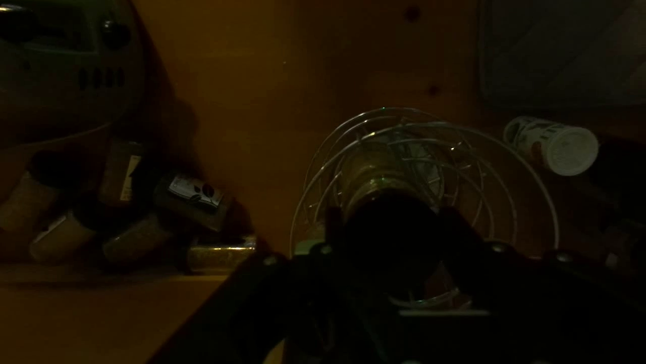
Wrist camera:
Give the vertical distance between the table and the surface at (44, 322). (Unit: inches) 4.4
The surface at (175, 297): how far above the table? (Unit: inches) 2.9
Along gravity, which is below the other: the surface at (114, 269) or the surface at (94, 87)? surface at (114, 269)
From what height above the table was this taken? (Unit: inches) 15.6
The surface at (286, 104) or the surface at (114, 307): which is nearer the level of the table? surface at (286, 104)
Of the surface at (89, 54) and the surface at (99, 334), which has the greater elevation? surface at (99, 334)
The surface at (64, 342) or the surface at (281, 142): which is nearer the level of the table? surface at (281, 142)
